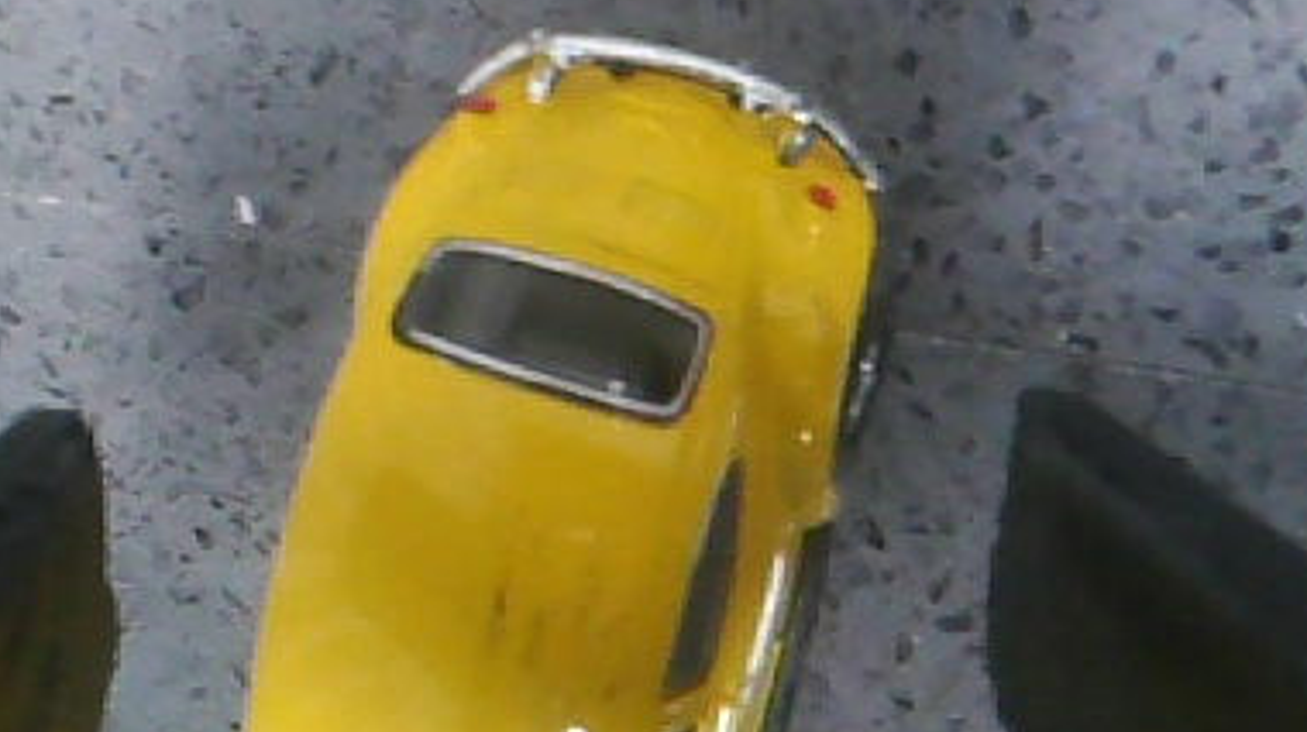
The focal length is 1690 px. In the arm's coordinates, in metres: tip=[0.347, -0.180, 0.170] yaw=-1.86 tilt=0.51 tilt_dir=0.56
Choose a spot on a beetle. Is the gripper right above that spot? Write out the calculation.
Beetle: pixel (552, 572)
Going straight down, the gripper lands at: (580, 566)
Error right in the picture ≈ -0.002 m
Error up in the picture ≈ -0.001 m
Picture right, in the arm's axes = (cos(yaw), sin(yaw)) = (cos(-1.86), sin(-1.86)) = (-0.285, -0.958)
Picture up, in the arm's axes = (-sin(yaw), cos(yaw)) = (0.958, -0.285)
Move = error right * picture right + error up * picture up = -0.002 * (-0.285, -0.958) + (-0.001) * (0.958, -0.285) = (0.000, 0.002) m
Target = tip + move = (0.347, -0.180) + (0.000, 0.002) = (0.347, -0.178) m
Distance to move = sqrt(0.000^2 + 0.002^2) = 0.002 m
Lined up (within 0.02 m)? 0.002 < 0.02, so yes
